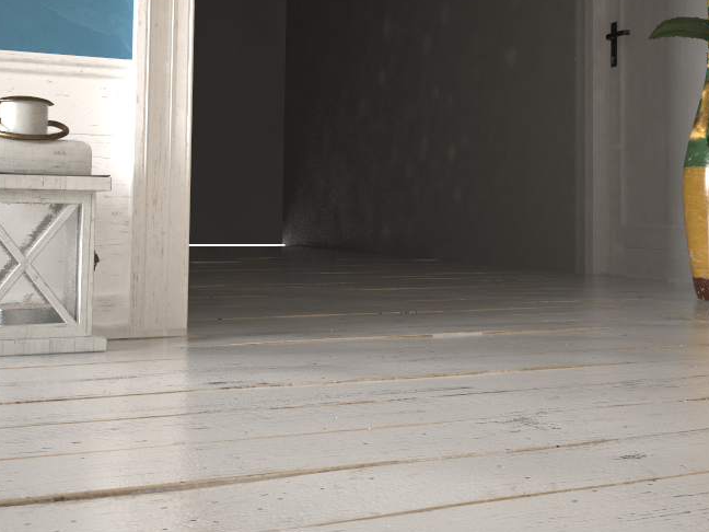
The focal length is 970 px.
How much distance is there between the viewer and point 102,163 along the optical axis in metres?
2.14

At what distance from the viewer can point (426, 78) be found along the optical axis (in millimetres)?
5940

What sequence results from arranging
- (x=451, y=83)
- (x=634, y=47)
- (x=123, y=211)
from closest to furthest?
(x=123, y=211) → (x=634, y=47) → (x=451, y=83)

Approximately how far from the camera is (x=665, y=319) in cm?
248

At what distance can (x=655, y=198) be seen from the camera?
418 cm

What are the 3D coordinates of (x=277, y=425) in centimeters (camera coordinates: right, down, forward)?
(-9, 19, 122)

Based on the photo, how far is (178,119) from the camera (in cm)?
217

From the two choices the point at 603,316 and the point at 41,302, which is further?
the point at 603,316

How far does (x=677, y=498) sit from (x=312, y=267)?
3949 millimetres

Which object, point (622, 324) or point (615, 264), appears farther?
point (615, 264)

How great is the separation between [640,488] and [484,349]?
96cm

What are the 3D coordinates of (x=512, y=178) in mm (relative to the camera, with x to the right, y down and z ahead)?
(829, -455, 5029)

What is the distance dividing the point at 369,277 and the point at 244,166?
4570mm

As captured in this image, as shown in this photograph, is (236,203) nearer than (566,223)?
No

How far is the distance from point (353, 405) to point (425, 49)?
16.0ft

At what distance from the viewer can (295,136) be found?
8239 millimetres

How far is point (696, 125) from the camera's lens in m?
3.02

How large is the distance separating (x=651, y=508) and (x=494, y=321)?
1.53 meters

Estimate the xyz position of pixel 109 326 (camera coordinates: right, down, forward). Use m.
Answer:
(-0.53, 0.13, 2.15)

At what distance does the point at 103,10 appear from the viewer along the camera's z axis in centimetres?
213

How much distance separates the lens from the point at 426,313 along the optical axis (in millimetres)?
2584

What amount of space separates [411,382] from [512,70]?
3758 millimetres

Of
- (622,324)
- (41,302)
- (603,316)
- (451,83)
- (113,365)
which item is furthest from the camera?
(451,83)
